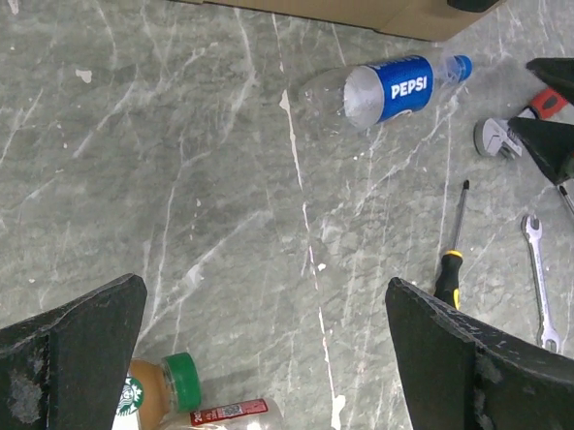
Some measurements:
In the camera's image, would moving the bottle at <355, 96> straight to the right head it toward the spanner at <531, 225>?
yes
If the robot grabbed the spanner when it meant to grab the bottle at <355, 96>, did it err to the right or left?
right
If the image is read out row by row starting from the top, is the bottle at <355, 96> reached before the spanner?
yes
